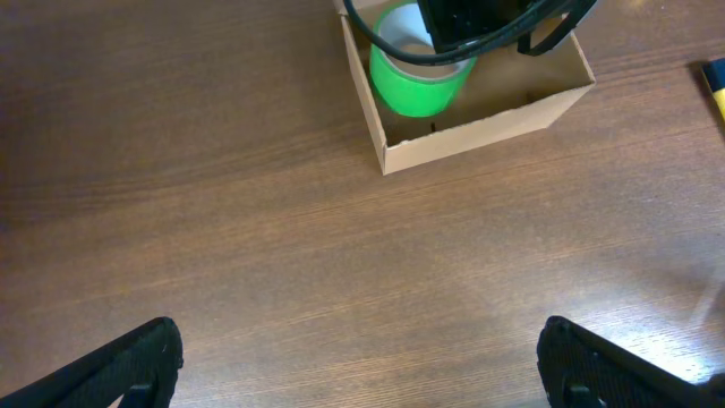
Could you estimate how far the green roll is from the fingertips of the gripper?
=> about 292 millimeters
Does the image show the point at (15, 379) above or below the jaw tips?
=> below
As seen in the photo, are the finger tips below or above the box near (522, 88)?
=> below
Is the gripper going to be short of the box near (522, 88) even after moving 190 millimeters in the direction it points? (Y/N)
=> Y
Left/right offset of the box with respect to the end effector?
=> 183 millimeters to the right
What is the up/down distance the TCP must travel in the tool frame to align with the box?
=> 6 millimeters up
